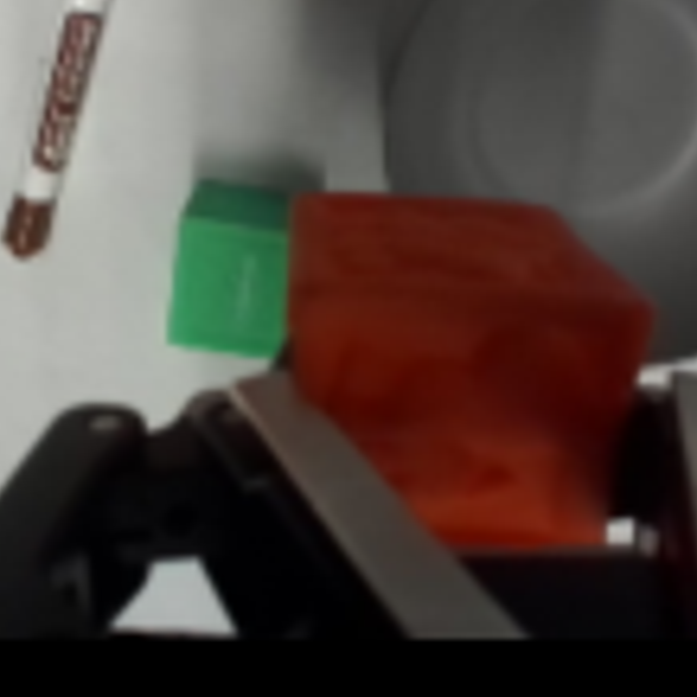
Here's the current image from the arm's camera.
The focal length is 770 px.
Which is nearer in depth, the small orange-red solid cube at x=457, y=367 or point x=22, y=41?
the small orange-red solid cube at x=457, y=367
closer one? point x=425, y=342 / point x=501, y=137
point x=425, y=342
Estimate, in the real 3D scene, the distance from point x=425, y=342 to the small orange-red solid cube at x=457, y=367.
0.006 m
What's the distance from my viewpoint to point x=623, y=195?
0.336 m
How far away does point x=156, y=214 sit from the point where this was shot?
0.334 m
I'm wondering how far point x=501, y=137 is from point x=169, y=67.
0.142 m
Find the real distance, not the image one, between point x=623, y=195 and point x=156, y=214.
0.201 m
